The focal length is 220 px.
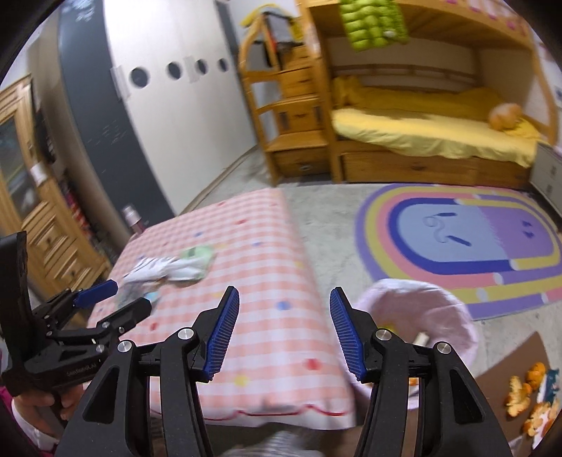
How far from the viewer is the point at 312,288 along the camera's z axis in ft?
1.046

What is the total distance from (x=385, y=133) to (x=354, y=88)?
1036 millimetres

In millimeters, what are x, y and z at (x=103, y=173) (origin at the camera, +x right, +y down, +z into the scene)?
(-991, -362, 840)

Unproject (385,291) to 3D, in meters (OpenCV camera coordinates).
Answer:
(0.204, 0.105, 0.395)

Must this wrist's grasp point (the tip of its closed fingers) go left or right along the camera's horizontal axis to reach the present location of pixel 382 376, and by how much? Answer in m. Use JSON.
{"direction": "right", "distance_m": 0.031}

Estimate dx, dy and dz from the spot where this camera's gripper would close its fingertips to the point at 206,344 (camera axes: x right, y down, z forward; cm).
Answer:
(-3.1, 0.5, -5.5)

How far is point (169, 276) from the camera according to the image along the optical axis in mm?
330

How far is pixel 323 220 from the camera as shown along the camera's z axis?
1.087 metres

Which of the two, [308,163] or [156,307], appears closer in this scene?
[156,307]

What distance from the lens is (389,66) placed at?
1619mm

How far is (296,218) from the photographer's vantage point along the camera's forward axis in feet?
3.797

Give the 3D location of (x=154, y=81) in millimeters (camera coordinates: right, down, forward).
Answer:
(-912, -1112, 1017)

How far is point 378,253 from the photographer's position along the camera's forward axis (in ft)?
2.720

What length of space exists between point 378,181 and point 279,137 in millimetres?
800

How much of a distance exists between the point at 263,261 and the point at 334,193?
1.041 m

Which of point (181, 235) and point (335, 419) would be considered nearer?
point (335, 419)

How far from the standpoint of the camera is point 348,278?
2.550 ft

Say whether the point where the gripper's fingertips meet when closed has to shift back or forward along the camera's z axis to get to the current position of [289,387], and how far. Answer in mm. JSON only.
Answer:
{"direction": "forward", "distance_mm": 50}

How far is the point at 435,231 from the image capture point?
0.825 m

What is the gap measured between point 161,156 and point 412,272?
1.583 meters

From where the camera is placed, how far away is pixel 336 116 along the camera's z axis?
118.6cm

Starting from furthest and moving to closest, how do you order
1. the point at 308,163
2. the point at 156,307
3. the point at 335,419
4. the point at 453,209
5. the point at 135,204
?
the point at 308,163 → the point at 135,204 → the point at 453,209 → the point at 156,307 → the point at 335,419

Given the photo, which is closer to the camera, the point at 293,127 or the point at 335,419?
the point at 335,419

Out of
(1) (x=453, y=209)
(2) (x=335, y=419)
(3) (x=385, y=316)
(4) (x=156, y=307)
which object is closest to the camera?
(2) (x=335, y=419)

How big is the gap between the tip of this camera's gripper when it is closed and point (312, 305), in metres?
0.166

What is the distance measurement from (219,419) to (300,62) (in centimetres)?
244.8

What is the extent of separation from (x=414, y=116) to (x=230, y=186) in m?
1.588
